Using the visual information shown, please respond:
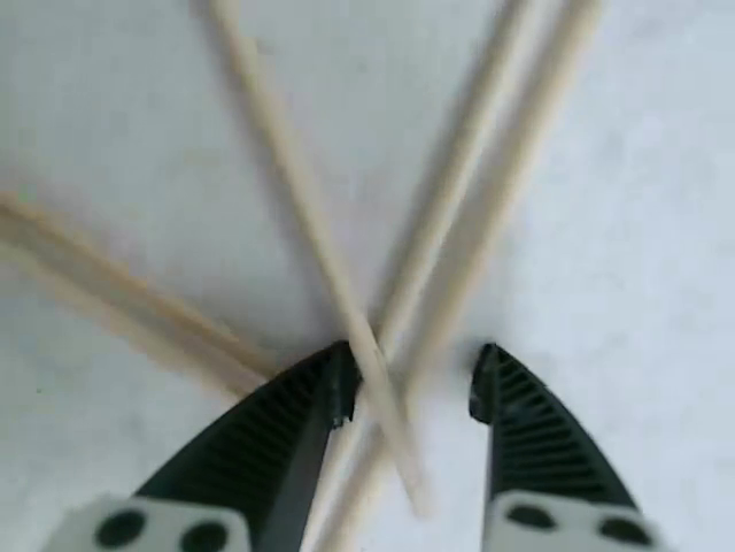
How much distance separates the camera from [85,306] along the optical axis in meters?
0.125

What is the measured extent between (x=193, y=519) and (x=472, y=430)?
0.085 m

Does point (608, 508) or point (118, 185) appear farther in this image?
point (118, 185)

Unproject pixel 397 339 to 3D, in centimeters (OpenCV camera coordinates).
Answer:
(0.5, 1.6, 13.3)

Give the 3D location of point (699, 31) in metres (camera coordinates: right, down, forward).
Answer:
(0.069, -0.053, 0.111)

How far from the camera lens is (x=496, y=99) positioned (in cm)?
11.5

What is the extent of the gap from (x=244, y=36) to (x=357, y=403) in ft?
0.303

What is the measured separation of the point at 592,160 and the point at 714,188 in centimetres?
3.1

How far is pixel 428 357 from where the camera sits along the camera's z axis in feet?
0.440

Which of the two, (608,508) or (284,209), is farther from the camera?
(284,209)

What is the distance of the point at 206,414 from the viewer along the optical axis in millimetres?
135

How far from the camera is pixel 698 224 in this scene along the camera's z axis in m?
0.125

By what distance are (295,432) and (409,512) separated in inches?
2.64

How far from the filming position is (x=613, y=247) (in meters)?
0.126

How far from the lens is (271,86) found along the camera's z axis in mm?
113

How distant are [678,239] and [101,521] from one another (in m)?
0.131

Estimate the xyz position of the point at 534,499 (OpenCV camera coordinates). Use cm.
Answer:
(2.3, 3.3, 7.8)

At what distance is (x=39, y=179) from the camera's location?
0.116 m

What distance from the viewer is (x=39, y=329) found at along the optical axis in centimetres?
12.6

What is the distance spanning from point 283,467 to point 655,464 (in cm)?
11.1
